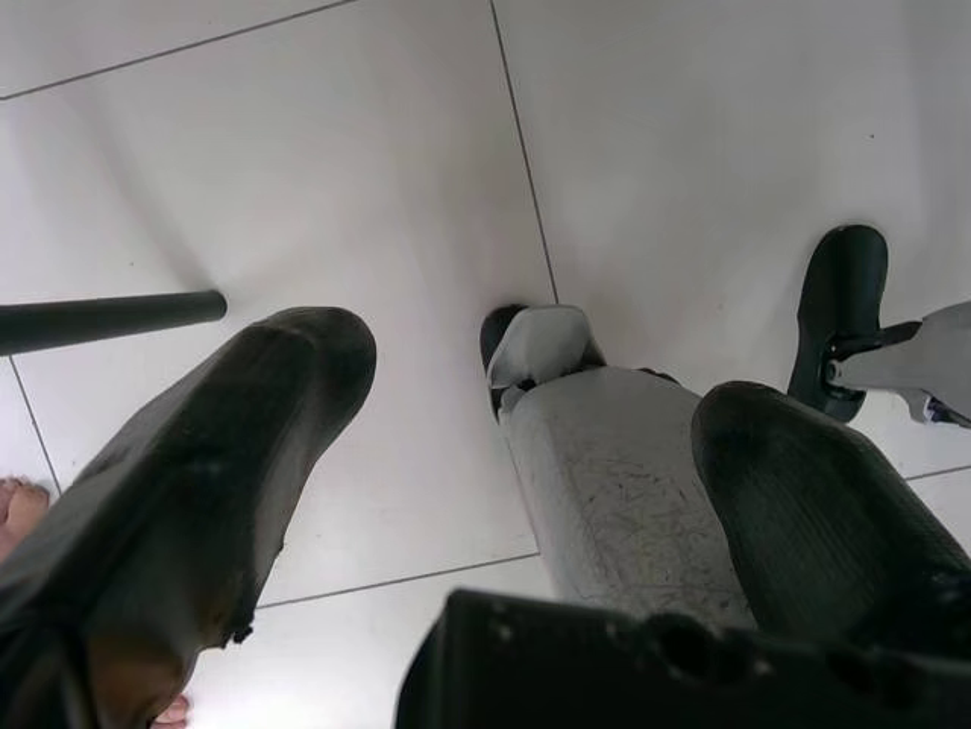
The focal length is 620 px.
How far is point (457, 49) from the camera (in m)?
0.552
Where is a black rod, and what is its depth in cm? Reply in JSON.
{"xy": [106, 321], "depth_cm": 44.0}
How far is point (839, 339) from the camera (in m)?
0.566
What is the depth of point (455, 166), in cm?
56.8
